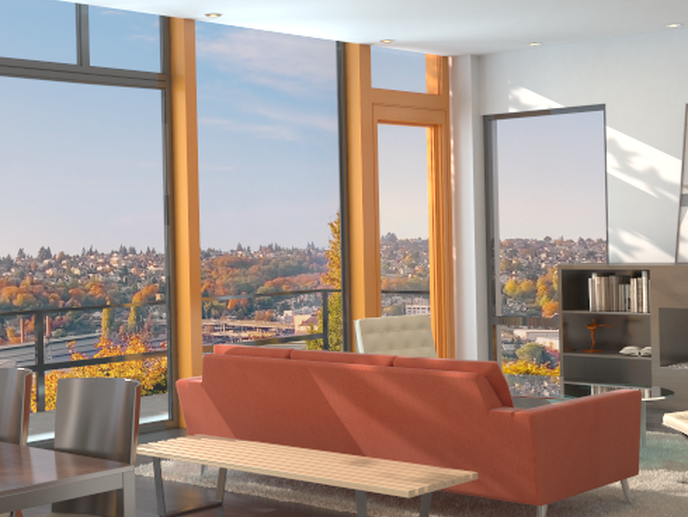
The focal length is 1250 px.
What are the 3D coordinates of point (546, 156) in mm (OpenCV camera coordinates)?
(1887, -948, 11471)

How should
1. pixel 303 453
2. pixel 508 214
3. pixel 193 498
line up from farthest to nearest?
1. pixel 508 214
2. pixel 193 498
3. pixel 303 453

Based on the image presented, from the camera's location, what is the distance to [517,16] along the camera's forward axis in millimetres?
9660

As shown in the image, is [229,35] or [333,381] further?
[229,35]

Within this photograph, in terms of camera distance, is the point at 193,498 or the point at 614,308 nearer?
the point at 193,498

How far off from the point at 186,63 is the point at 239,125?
2.77ft

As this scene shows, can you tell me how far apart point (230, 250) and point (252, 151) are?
33.7 inches

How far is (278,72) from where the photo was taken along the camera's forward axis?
34.7 feet

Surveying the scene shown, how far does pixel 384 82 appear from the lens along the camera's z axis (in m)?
11.4

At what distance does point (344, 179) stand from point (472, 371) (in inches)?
209

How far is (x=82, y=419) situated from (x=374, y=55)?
23.3 ft

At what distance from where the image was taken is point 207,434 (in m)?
7.43

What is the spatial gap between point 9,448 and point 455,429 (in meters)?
2.21

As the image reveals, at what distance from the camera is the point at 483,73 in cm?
1186

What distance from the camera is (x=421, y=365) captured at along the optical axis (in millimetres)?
6231

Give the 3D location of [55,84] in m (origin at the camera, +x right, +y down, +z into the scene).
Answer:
(-2.05, -1.24, 9.03)

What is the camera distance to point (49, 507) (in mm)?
7049

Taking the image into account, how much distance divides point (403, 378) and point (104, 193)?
12.7 feet

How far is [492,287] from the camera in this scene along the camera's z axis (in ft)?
39.2

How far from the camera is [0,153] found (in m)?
8.72

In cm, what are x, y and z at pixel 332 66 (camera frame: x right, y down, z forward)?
(-10, -170, 1105)

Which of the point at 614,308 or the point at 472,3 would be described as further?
the point at 614,308

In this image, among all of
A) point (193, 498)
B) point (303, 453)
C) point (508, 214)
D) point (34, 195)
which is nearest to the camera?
point (303, 453)
